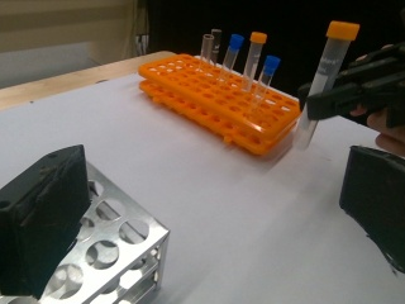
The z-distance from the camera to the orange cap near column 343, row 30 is 214 millimetres.
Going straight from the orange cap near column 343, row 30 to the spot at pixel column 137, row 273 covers 231 millimetres.
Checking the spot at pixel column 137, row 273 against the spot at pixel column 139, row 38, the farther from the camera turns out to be the spot at pixel column 139, row 38.
